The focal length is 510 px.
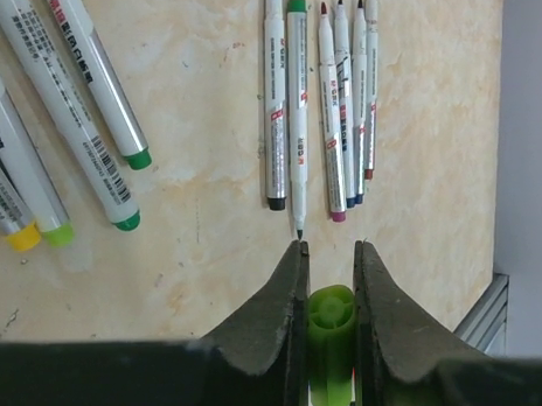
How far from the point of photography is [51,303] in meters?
0.195

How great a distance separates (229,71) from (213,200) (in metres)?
0.063

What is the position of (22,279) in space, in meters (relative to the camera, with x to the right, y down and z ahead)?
(-0.085, 0.026, 0.186)

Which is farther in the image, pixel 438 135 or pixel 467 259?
pixel 467 259

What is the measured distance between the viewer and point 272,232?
0.944ft

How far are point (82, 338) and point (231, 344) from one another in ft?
0.489

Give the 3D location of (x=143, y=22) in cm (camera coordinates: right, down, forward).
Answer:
(-5.1, -7.3, 20.7)

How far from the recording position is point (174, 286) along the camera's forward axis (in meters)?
0.239

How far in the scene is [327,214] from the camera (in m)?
0.329

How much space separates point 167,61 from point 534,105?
58.0 cm

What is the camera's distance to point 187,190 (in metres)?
0.237

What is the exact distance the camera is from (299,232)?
0.989 feet

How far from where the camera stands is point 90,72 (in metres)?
0.185

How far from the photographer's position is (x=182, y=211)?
23.7 centimetres

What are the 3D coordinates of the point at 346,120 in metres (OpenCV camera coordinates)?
(0.048, -0.053, 0.318)

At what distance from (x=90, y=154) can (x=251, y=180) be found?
0.325ft

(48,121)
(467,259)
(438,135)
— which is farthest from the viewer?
(467,259)

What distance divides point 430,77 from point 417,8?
63 mm

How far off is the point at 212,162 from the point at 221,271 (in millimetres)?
56

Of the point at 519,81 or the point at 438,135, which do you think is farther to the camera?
the point at 519,81

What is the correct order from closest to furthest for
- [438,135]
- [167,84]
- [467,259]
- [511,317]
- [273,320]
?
[273,320], [167,84], [438,135], [467,259], [511,317]

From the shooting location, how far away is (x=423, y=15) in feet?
1.323

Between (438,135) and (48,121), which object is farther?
(438,135)
